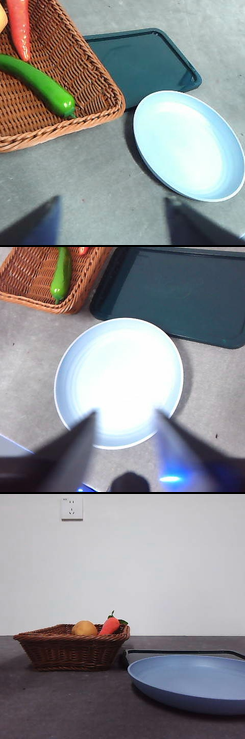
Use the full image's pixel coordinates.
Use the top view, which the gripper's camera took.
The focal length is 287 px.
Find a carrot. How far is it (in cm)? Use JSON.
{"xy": [18, 22], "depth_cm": 40.5}
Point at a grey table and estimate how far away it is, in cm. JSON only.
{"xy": [96, 183], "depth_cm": 36.9}
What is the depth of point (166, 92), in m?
0.475
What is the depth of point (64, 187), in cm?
35.0
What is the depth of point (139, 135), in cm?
43.3
